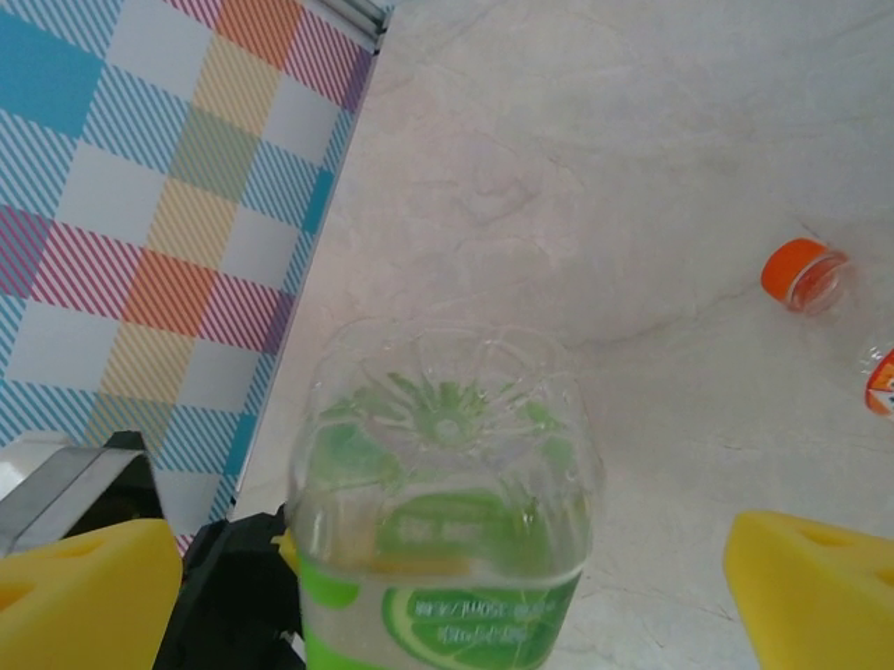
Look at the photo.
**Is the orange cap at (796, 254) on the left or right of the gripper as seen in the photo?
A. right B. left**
A. right

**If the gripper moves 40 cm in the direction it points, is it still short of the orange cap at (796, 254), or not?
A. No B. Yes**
A. No

